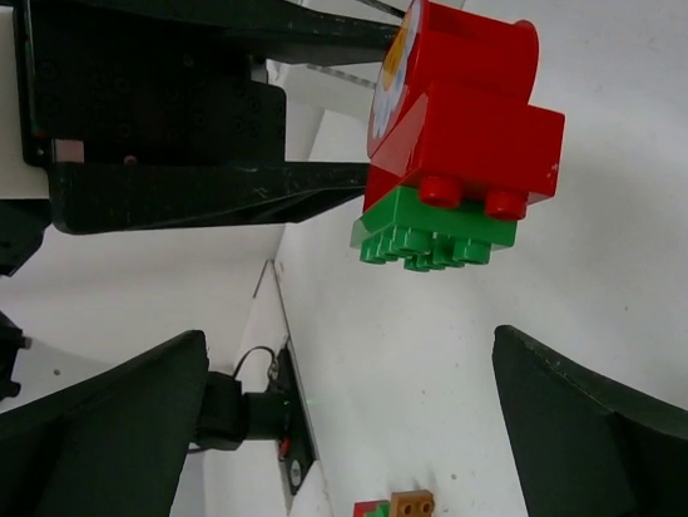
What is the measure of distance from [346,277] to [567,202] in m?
0.316

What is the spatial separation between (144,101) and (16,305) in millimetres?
787

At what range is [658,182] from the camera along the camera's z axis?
235 mm

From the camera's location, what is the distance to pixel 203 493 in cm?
116.7

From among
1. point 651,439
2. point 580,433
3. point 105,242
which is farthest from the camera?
point 105,242

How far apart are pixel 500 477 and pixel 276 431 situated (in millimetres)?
397

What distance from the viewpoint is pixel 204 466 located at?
121.2cm

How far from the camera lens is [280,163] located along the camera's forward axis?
0.566 ft

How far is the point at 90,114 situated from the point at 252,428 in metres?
0.529

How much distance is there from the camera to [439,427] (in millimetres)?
370

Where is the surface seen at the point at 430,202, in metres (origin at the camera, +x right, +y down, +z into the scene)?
(0.019, -0.012, 0.110)

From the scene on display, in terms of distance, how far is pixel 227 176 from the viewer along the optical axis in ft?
0.560

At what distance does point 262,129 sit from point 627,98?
0.193 metres

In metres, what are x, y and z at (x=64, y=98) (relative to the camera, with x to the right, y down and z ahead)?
(-0.088, -0.050, 0.160)

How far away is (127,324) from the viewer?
0.885m

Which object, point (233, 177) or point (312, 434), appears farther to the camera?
point (312, 434)

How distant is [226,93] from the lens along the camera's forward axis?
20.3 centimetres

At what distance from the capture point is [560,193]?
292 mm

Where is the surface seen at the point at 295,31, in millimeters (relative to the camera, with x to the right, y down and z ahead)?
(-16, -74, 164)

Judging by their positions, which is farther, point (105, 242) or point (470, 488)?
point (105, 242)

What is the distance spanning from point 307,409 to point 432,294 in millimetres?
298

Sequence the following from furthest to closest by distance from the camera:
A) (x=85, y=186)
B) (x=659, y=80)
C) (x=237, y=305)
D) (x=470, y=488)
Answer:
(x=237, y=305) > (x=470, y=488) > (x=659, y=80) > (x=85, y=186)

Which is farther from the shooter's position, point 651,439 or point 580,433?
point 580,433
